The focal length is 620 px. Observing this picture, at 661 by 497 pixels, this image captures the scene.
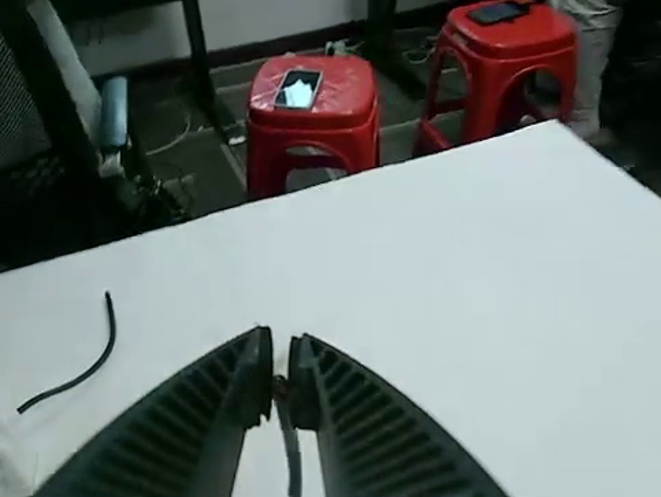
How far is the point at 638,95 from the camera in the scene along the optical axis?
5.158ft

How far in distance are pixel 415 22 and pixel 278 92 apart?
981 mm

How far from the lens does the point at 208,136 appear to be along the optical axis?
5.039 feet

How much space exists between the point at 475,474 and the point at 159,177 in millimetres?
1420

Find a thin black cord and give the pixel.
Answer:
(294, 475)

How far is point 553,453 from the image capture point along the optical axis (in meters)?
0.356

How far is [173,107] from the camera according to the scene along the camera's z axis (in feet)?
5.344

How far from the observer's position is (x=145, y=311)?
44.0 cm

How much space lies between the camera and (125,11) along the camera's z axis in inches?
53.94

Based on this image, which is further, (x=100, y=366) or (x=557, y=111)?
(x=557, y=111)

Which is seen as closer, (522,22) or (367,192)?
(367,192)

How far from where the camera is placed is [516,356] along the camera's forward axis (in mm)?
403

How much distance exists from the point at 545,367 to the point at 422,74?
4.623 feet

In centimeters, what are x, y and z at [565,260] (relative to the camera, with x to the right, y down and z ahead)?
(17.2, 0.9, 46.0)

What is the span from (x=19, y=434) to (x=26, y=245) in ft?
1.451

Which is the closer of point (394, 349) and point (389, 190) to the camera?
point (394, 349)

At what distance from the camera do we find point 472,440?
1.192 ft

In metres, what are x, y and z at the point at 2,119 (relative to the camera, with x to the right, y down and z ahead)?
(-0.345, -0.135, 0.641)
